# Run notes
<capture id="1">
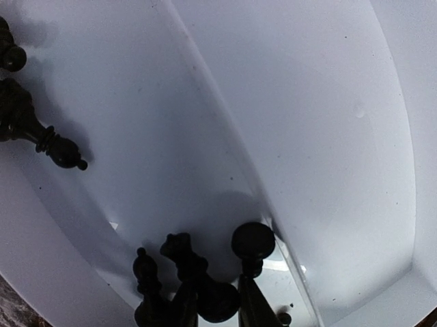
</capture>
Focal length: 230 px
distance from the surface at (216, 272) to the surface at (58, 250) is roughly sixty-five millimetres
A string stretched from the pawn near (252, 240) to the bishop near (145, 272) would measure forty-three millimetres.
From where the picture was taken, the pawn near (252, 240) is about seventy-nine millimetres away.
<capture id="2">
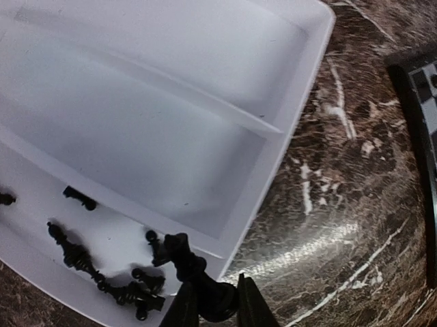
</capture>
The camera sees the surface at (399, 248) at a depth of one hundred eighty millimetres.
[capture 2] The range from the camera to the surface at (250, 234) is one hundred sixty-three millimetres.
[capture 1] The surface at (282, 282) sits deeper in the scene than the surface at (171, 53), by thirty millimetres.
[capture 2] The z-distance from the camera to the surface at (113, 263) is one hundred fifty millimetres.
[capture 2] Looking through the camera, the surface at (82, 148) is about one hundred forty-eight millimetres away.
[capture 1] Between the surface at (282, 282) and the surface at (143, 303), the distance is sixty-three millimetres.
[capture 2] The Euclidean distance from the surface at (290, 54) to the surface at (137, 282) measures two hundred six millimetres.
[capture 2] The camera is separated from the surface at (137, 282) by one hundred fifty millimetres.
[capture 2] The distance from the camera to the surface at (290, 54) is one hundred sixty millimetres.
